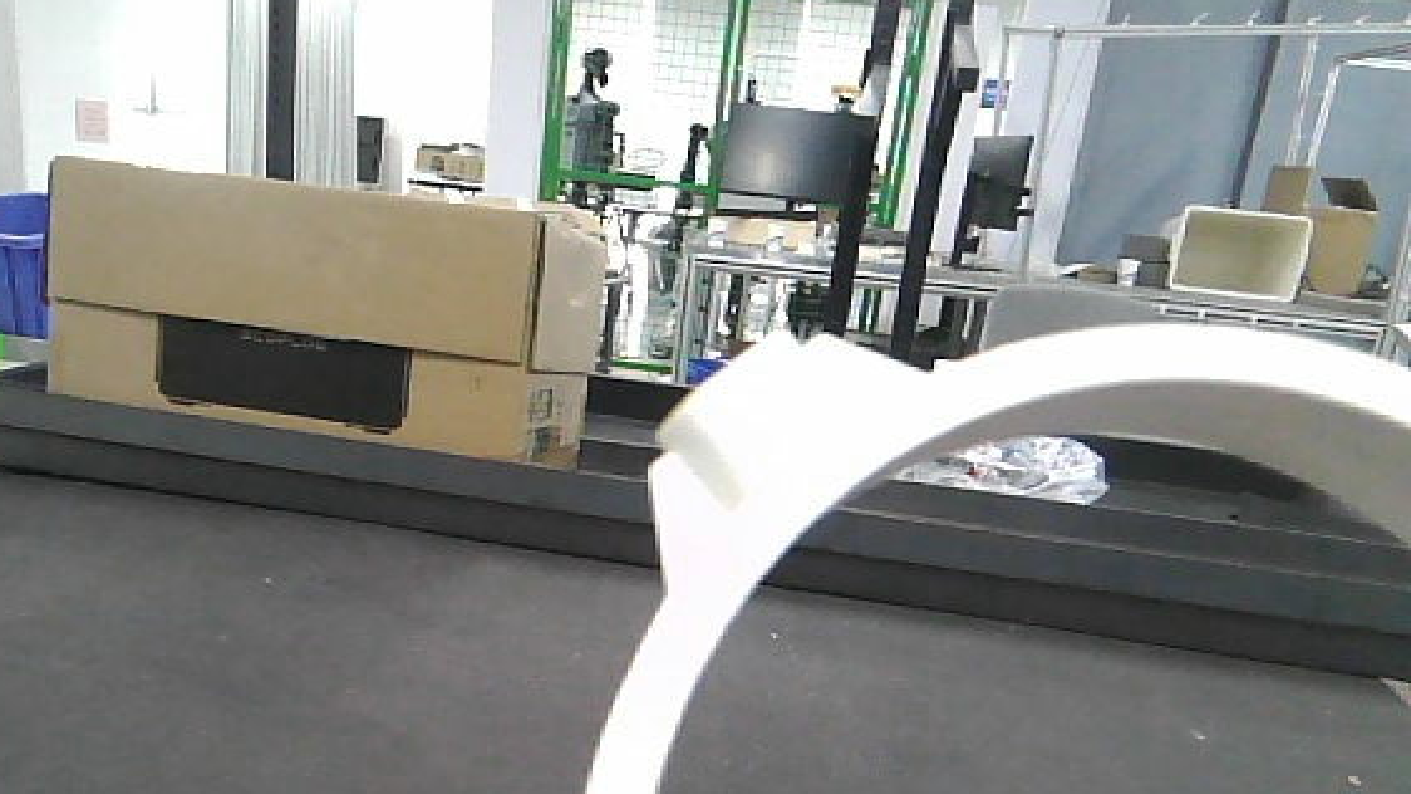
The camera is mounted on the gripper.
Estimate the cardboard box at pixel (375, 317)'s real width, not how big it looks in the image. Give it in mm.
217 millimetres
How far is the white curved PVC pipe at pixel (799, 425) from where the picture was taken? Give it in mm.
114 millimetres
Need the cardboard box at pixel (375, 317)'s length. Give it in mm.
509 millimetres
